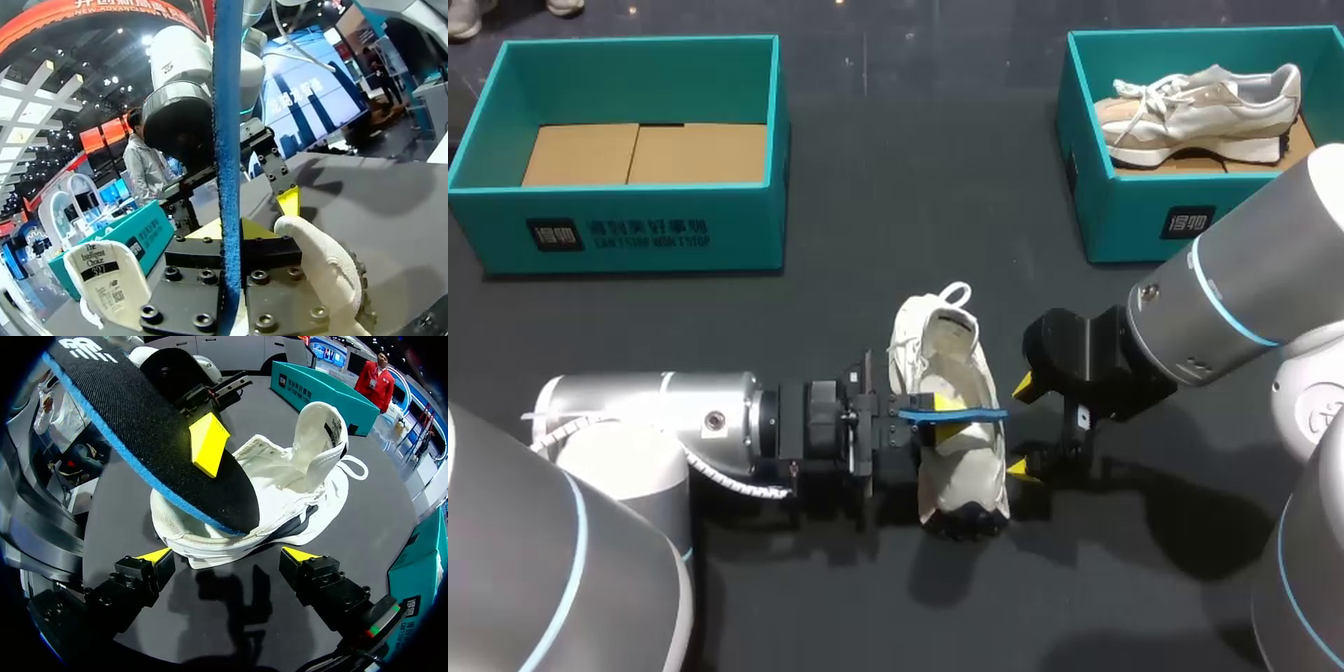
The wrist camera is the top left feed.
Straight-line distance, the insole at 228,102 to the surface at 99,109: 7906 mm.
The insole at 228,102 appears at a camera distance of 59 mm.
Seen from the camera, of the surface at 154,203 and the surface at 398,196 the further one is the surface at 154,203.
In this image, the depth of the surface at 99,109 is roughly 6097 mm.
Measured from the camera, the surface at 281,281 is 69 mm away.
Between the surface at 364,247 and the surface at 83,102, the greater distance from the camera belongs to the surface at 83,102.
